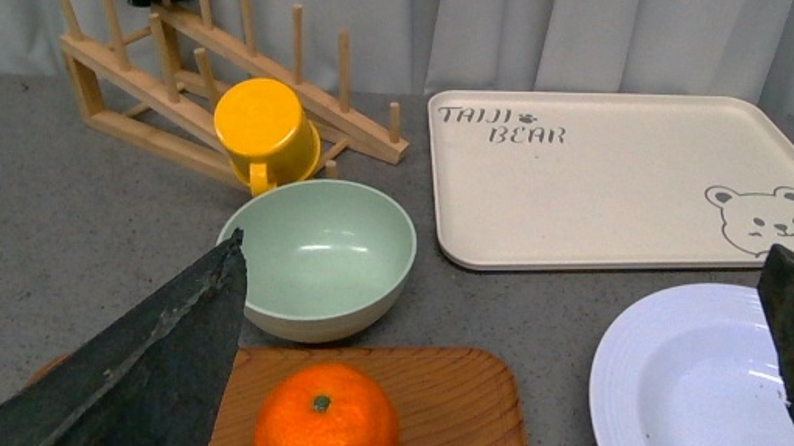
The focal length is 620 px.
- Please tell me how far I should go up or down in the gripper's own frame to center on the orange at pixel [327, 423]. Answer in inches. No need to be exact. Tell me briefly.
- Go 8 inches down.
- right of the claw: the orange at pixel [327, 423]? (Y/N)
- N
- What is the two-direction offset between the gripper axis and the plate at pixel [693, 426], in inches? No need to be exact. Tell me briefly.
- Move 6 inches to the right and 11 inches down.
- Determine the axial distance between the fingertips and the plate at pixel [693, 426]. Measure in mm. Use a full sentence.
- Along the tool axis, the plate at pixel [693, 426] sits beyond the tool tip by 168 millimetres.
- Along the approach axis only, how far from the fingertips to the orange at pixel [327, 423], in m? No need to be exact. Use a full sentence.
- The forward offset of the orange at pixel [327, 423] from the gripper's fingertips along the tool axis is 0.11 metres.
